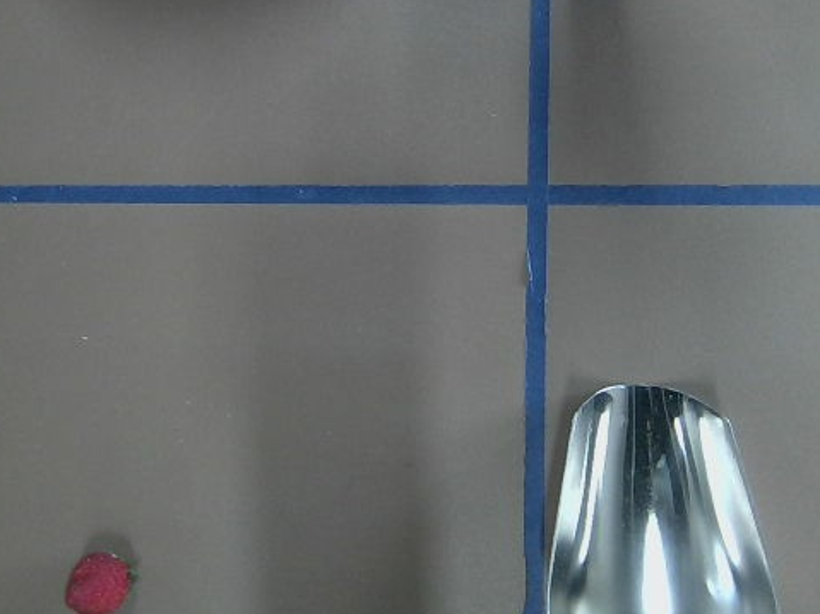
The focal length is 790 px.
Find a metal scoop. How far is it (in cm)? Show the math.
Pixel: (654, 529)
Opposite edges: (555, 524), (755, 524)
Apparent size = 755 - 555 = 200 px
True size ≈ 8.9 cm
Depth = focal length · true size / apparent size = 790 · 8.9 / 200 = 35.2 cm
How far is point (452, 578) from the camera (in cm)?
39.2
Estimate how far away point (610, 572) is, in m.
0.36
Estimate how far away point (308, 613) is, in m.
0.40
